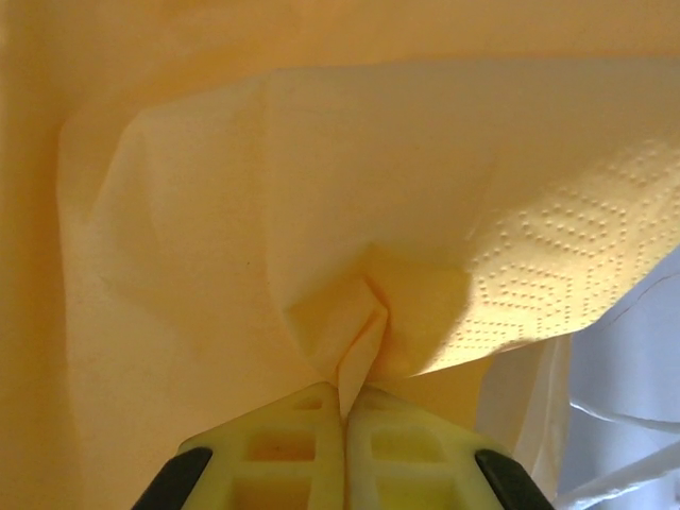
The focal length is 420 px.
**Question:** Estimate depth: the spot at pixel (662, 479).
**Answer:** ~33.2 centimeters

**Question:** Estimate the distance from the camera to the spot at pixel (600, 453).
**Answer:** ~33.5 centimeters

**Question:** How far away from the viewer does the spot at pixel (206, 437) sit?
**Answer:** ~6.7 centimeters

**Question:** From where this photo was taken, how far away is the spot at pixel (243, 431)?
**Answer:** ~6.9 centimeters

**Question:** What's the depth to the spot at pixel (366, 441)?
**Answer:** ~6.7 centimeters

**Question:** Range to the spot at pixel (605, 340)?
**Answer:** ~33.1 centimeters

